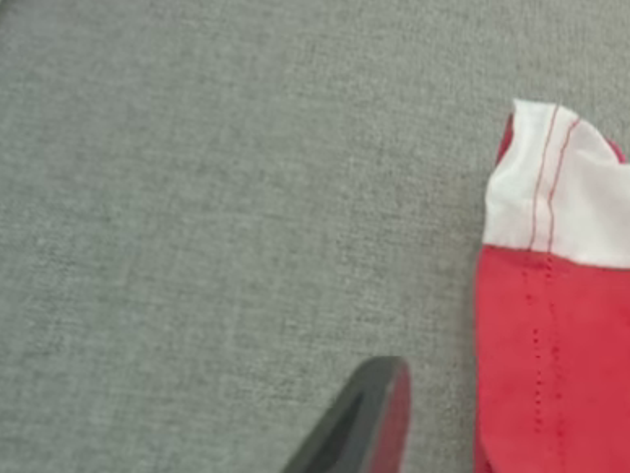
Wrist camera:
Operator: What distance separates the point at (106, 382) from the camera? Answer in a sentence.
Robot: I'd estimate 6.9 inches.
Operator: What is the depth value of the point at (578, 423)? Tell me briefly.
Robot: 6.3 inches.
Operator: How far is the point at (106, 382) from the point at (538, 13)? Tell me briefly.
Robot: Straight line: 7.0 inches.
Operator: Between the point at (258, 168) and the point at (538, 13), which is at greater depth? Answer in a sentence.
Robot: The point at (538, 13) is farther.
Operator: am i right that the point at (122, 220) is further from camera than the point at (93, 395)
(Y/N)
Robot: Y
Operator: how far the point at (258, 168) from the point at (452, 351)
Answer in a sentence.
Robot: My estimate is 2.7 inches.
